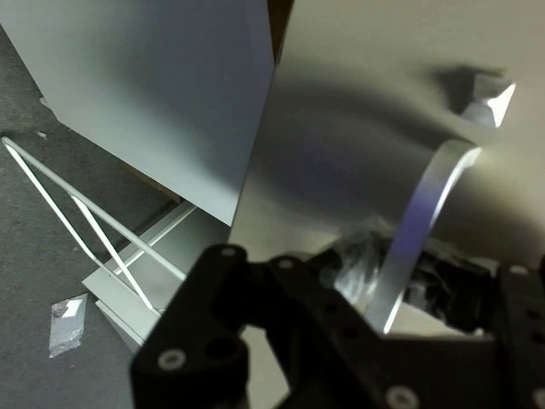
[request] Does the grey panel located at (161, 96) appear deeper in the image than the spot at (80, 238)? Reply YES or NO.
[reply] NO
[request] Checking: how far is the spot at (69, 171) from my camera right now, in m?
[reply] About 1.014 m.
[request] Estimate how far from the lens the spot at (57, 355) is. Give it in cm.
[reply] I'd estimate 117.4 cm.
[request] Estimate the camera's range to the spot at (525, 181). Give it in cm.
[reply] Looks like 15.2 cm.
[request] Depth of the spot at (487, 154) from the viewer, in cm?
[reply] 15.6 cm, roughly.
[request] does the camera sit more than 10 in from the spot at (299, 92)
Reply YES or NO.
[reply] NO
